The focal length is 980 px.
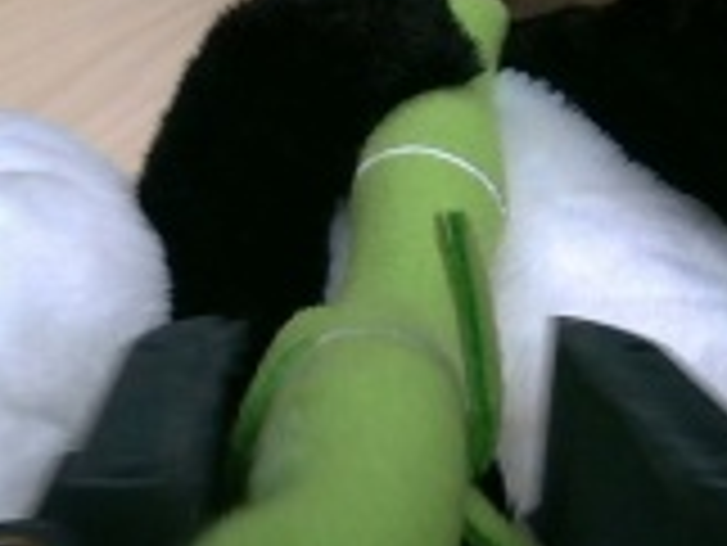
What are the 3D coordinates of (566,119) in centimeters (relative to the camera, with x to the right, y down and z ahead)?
(2.8, -2.1, 14.0)

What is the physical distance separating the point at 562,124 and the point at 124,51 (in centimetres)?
20.8

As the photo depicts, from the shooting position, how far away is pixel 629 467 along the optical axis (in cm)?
7.6

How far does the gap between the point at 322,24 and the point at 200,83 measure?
0.066 feet

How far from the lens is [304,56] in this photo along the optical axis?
0.13 m

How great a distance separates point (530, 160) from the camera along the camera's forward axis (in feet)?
0.44

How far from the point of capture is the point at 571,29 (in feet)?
0.48

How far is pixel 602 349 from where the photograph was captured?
0.09 m

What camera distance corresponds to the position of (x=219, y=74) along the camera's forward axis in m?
0.13

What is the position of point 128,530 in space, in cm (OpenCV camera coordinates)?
(-1.6, 1.8, 6.6)

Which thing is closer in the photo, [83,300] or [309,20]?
[83,300]

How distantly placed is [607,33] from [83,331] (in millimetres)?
82

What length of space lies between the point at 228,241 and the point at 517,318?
4.4 centimetres

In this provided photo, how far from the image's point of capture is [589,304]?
11.7cm

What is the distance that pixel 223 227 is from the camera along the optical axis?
138 mm

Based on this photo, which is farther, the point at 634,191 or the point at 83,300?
the point at 634,191
